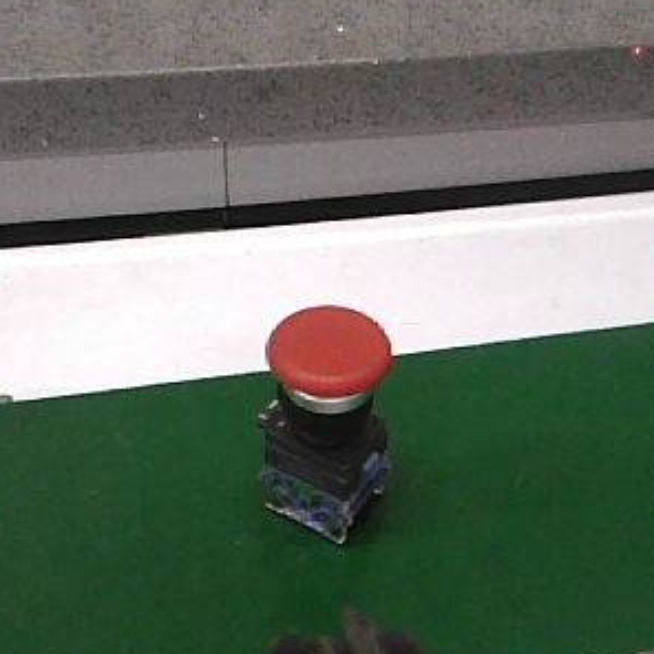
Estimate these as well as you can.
Am I right that the red round cap is wider than 2 cm? Answer yes or no.
=> yes
How much distance separates the camera from the red round cap (cm)?
=> 31.8 cm
